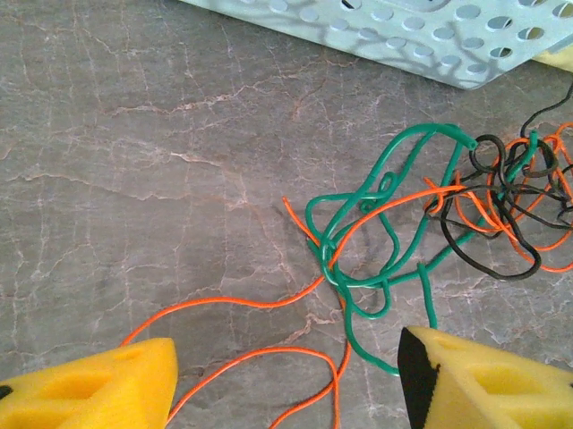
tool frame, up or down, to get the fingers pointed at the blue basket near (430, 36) It's up.
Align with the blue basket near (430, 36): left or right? My answer: right.
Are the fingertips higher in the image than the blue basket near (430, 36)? No.
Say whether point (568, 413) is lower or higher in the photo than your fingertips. In the photo, point (568, 413) appears lower than the fingertips.
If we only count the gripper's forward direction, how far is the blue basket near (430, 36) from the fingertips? 0.11 meters in the pointing direction.
